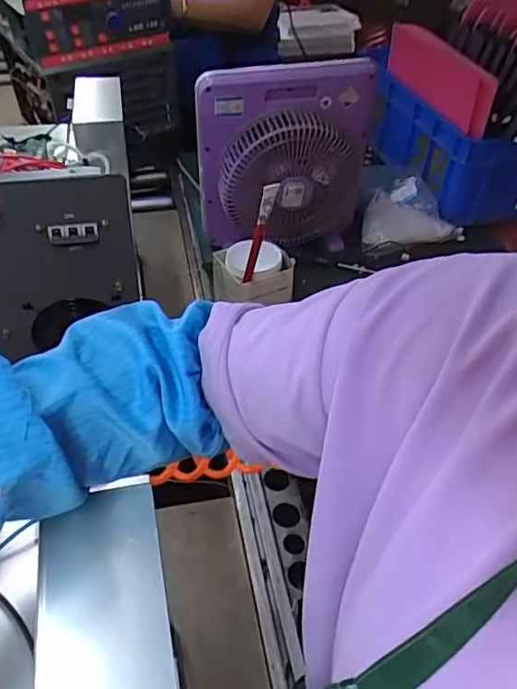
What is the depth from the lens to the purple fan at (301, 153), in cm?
105.2
